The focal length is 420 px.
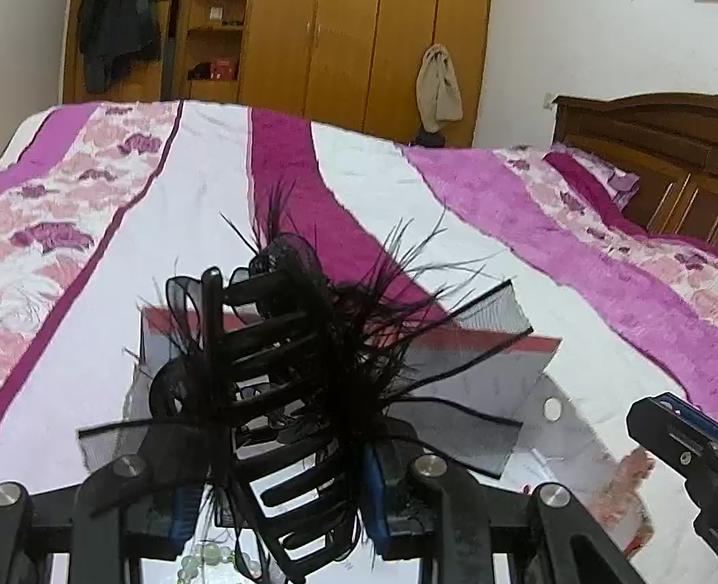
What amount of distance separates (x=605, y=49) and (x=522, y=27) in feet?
2.457

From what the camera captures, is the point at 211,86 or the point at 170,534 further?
the point at 211,86

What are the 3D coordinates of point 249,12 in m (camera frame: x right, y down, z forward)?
(-0.568, -1.647, 2.030)

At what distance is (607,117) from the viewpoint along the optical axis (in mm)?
1524

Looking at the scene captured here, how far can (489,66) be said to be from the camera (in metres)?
2.476

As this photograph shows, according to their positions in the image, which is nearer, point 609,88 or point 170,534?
point 170,534

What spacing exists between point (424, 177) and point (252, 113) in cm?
52.1

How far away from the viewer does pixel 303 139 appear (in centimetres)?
110.8

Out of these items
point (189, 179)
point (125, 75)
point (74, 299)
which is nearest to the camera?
point (74, 299)

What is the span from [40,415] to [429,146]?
8.846 feet

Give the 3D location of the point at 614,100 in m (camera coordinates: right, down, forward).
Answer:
(1.160, -0.795, 1.457)

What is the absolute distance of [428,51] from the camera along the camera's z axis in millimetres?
2382

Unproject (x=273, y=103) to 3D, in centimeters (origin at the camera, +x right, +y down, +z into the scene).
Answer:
(-48.0, -113.7, 232.6)

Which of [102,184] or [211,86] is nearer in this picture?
[102,184]

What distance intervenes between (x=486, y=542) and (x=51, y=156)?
1065mm

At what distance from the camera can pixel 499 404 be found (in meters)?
0.298

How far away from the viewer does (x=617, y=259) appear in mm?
911

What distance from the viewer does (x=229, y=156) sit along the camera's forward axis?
0.937 metres

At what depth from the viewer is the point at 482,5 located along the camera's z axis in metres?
2.336

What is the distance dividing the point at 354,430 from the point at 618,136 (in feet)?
6.285

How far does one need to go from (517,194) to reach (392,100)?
5.271ft

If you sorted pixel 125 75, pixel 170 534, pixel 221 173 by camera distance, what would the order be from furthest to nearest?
pixel 125 75 > pixel 221 173 > pixel 170 534

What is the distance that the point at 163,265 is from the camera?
42.1 cm
